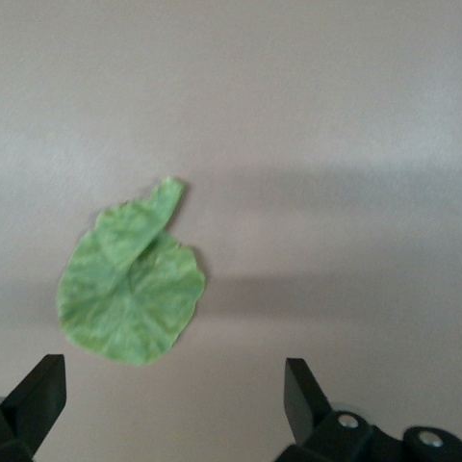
I need to center on the wrinkled green lettuce leaf seen at column 131, row 288. Shift left or right?
A: right
B: left
-> B
In the wrist-mounted camera's picture, how far above or below the tool's aim does the wrinkled green lettuce leaf seen at column 131, row 288 appear?
-> 0.010 m up
how far till the fingertips are even with the wrinkled green lettuce leaf seen at column 131, row 288
A: 0.083 m
B: 0.125 m
C: 0.056 m
-> B
